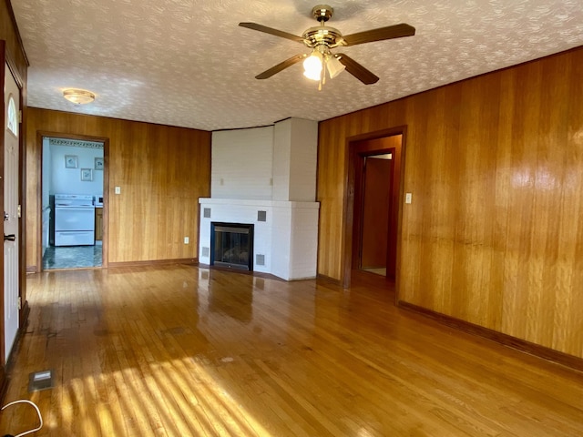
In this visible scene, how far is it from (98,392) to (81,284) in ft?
9.70

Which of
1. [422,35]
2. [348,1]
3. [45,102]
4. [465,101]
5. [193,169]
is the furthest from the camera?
[193,169]

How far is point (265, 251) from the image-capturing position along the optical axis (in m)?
5.47

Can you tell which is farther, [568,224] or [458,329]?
[458,329]

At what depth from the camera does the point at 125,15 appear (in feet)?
7.70

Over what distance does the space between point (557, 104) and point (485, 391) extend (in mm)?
2241

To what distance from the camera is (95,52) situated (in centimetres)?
298

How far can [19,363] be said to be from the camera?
2.36m

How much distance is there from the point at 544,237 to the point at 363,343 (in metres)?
1.71

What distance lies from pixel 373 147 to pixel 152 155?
12.3 feet

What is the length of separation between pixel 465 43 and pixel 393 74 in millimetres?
755

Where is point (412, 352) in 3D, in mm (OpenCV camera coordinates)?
(971, 1081, 2768)

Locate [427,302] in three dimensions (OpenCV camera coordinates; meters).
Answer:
(1.47, 0.91, 3.71)

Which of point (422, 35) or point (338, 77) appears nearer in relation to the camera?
point (422, 35)

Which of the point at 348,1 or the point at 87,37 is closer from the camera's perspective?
the point at 348,1

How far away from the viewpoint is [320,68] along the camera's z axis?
7.44 ft

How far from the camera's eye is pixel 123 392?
2.05 metres

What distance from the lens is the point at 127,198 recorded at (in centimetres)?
571

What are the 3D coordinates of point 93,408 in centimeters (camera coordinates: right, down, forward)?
(-109, 105, 189)

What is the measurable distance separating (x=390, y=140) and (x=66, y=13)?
14.7ft

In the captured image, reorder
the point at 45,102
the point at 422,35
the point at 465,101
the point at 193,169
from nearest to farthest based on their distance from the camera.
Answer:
1. the point at 422,35
2. the point at 465,101
3. the point at 45,102
4. the point at 193,169

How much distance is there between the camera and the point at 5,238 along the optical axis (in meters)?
2.10

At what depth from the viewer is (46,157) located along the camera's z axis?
7352 millimetres
